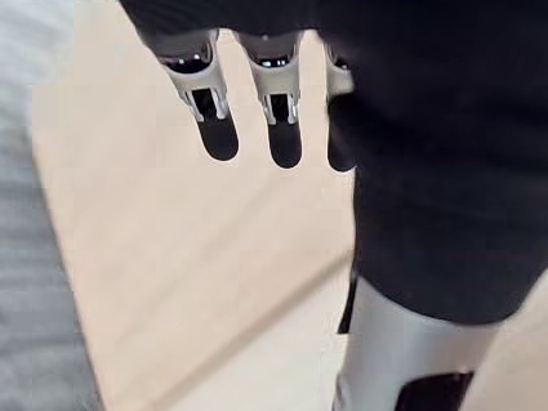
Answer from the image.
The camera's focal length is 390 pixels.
Camera distance of the point at (533,133)? Round it.

6 cm.

Estimate depth: the point at (386,135).
Options: 8 cm | 14 cm

8 cm

Any idea how far the point at (369,193) is from the point at (533,133)?
Options: 7 cm | 13 cm | 3 cm

3 cm

The point at (507,105) — depth?
Options: 61 cm | 13 cm | 28 cm | 6 cm

6 cm

quick check: the point at (179,41) or the point at (393,184) closer to cam?
Options: the point at (393,184) | the point at (179,41)

the point at (393,184)

How much extra depth does the point at (160,49) have over the point at (369,193)?
Options: 6 cm | 3 cm

3 cm

Between the point at (507,105) and the point at (386,135), what's the distance? Round it.

2 cm.

